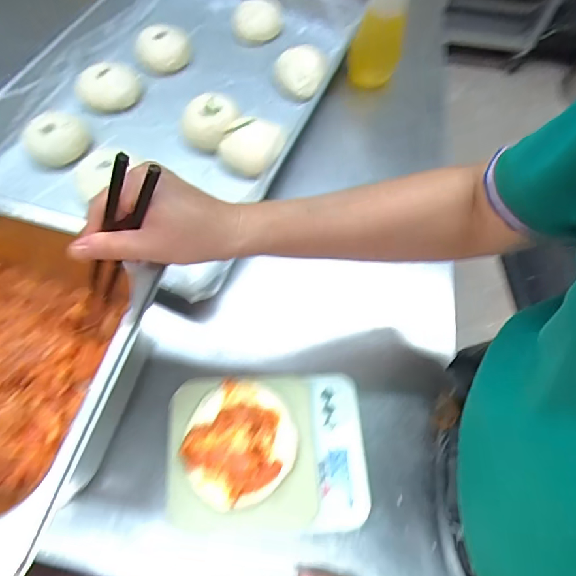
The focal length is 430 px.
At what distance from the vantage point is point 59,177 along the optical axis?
0.587 m

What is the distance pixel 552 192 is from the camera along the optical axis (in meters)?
0.269

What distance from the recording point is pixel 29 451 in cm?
42.1

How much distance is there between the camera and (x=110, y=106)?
67.9 centimetres

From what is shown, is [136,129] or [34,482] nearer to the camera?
[34,482]

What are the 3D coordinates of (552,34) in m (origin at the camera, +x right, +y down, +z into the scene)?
(1.180, -1.128, 1.898)

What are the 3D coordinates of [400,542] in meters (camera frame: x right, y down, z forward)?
(0.109, 0.248, 0.415)

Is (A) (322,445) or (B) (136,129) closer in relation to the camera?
(A) (322,445)

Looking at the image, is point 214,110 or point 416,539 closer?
point 416,539

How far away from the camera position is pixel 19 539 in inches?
11.10

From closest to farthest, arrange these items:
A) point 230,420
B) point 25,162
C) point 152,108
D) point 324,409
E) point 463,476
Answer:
point 463,476, point 230,420, point 324,409, point 25,162, point 152,108

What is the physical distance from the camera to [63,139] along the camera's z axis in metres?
0.603

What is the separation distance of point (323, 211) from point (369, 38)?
553 mm

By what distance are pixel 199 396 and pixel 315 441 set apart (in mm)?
128

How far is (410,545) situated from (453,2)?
1.856 m

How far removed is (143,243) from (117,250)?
0.064 feet

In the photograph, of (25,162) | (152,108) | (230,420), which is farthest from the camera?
(152,108)

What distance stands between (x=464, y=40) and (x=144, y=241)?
203.6 cm

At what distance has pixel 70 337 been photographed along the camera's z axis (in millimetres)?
477

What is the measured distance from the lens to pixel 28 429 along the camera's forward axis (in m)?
0.430

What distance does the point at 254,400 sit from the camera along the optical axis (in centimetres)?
41.8

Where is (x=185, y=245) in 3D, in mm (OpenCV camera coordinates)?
(-75, -31, 312)

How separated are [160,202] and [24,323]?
27.7 cm
